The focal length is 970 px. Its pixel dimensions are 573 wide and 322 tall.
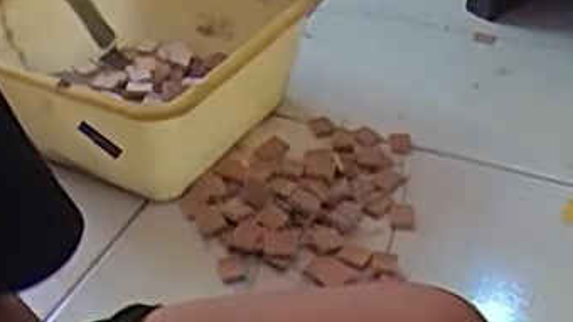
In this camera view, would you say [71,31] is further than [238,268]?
Yes

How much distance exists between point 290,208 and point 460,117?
0.274 meters

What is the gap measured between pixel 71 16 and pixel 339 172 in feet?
1.031

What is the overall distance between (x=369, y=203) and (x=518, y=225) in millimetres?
141

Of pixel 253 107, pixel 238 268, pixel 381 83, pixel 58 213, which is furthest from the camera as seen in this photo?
pixel 381 83

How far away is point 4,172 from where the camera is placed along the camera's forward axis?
0.391 meters

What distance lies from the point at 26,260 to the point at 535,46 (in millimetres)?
714

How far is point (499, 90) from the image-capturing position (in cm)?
96.6

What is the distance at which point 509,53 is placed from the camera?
3.285ft

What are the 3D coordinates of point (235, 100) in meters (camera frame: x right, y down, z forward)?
(-0.042, -0.050, 0.803)

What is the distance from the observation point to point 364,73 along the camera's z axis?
1.066 m

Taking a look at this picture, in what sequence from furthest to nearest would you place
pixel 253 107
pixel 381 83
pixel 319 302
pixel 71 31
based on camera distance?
pixel 381 83 > pixel 71 31 > pixel 253 107 > pixel 319 302

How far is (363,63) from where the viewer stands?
1.074 m

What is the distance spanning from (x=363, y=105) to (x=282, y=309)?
51.1cm

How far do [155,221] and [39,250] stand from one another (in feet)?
1.349

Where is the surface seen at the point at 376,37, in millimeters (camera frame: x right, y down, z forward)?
(100, -137, 1078)

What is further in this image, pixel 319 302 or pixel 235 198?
pixel 235 198

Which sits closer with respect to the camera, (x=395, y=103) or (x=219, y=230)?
(x=219, y=230)

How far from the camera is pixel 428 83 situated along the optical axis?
101.3cm

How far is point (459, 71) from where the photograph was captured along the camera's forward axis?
100.4cm

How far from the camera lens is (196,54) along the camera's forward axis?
989mm

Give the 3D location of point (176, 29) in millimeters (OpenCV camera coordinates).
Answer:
(-113, -135, 999)

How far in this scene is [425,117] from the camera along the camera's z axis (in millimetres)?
1007
